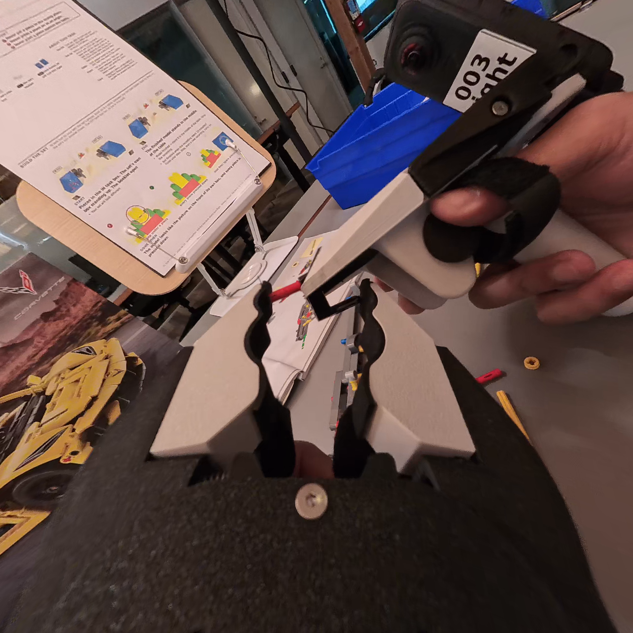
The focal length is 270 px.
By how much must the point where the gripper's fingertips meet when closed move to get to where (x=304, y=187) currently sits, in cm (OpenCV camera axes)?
(-10.8, -117.4, 230.0)

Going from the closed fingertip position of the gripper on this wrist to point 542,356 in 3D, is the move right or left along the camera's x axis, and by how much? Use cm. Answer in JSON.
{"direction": "right", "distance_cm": 14.3}

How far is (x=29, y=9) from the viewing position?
0.407m

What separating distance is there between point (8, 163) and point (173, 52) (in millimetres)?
4618

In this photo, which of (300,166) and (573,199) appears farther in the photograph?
(300,166)

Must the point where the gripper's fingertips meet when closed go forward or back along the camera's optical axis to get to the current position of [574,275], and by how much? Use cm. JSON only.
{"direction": "back", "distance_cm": 3.5}

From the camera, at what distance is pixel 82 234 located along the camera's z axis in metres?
0.378

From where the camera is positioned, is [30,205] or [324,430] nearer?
[324,430]

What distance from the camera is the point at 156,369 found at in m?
0.413

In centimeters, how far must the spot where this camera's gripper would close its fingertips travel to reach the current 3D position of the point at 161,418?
10.2

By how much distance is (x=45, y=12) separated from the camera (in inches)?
16.27

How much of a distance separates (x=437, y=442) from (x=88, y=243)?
493mm

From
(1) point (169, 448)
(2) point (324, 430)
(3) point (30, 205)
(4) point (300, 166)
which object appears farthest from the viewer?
(4) point (300, 166)

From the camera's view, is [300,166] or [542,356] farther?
[300,166]

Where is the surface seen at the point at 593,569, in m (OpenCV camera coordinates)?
(0.115, 0.105, 0.110)

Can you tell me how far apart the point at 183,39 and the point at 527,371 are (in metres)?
5.218

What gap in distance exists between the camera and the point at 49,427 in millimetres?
315

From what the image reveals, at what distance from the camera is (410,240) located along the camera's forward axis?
0.118m

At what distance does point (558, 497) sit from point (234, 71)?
17.270 ft

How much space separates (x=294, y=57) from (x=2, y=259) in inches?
191.53

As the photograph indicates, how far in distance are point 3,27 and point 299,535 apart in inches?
29.00

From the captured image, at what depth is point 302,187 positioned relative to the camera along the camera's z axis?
2436 millimetres

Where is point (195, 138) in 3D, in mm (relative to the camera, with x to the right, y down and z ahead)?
(-205, -302, 452)

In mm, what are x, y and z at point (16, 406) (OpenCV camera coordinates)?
(-338, 101, 300)

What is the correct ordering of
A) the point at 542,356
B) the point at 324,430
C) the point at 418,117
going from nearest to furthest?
the point at 542,356
the point at 324,430
the point at 418,117

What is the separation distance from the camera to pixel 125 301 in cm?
157.7

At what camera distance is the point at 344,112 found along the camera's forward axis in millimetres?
4903
